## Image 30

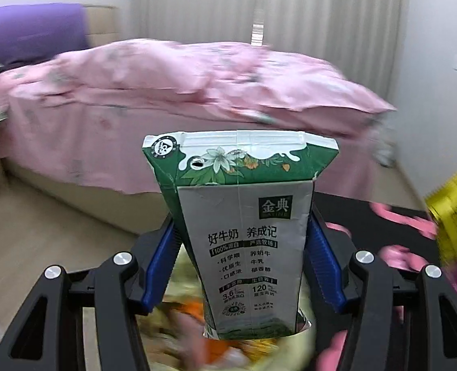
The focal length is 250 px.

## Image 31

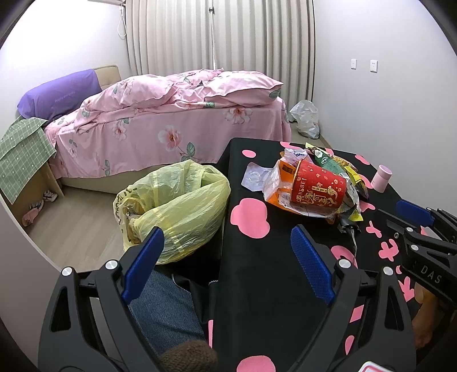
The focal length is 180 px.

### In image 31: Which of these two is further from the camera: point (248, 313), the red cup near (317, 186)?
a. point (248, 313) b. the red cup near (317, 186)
b

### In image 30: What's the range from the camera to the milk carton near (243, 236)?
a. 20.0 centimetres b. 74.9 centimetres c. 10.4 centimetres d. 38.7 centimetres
c

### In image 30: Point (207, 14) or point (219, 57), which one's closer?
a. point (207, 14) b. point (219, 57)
b

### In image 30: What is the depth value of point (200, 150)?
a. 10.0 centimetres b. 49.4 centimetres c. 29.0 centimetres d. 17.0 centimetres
a

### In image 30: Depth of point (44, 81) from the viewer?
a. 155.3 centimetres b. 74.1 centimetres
b

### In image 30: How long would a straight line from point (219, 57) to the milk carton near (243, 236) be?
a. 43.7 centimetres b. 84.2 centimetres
b

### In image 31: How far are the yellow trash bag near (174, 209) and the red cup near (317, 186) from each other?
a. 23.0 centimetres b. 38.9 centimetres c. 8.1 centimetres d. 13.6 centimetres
a

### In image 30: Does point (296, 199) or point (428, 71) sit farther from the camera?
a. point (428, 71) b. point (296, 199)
a

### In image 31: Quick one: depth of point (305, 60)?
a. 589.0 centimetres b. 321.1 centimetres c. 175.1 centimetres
c

